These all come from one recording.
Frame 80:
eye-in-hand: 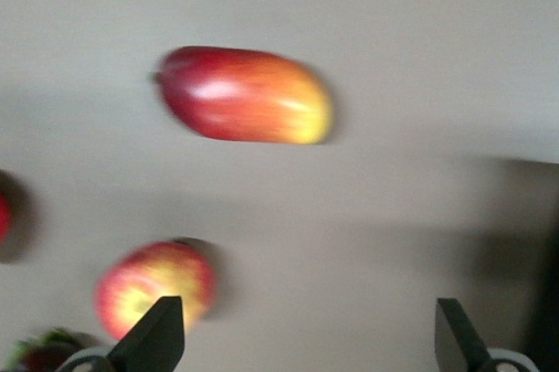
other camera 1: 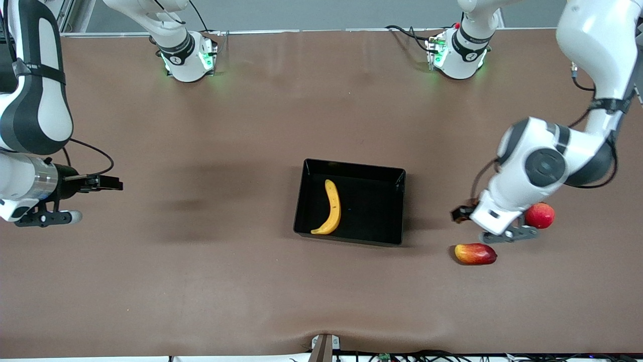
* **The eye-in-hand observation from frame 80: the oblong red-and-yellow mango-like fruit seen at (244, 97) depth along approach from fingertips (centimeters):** 12.2
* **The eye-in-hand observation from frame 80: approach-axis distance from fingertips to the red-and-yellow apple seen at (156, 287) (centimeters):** 12.3
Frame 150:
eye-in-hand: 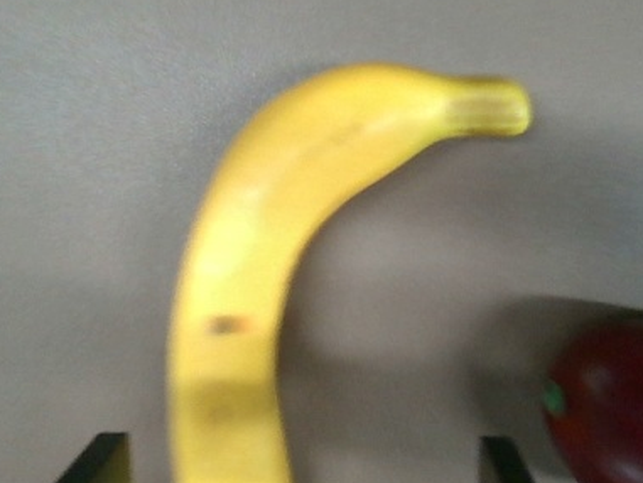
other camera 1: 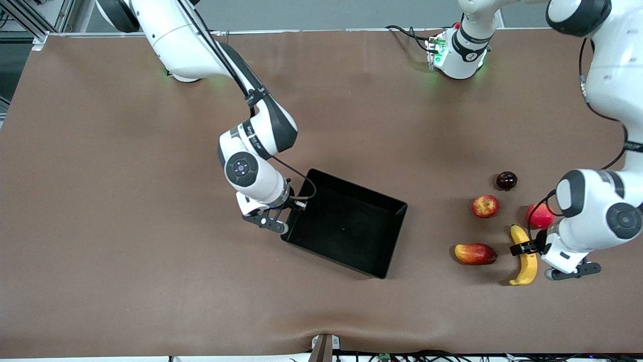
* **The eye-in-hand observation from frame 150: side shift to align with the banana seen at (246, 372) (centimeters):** left 1.8
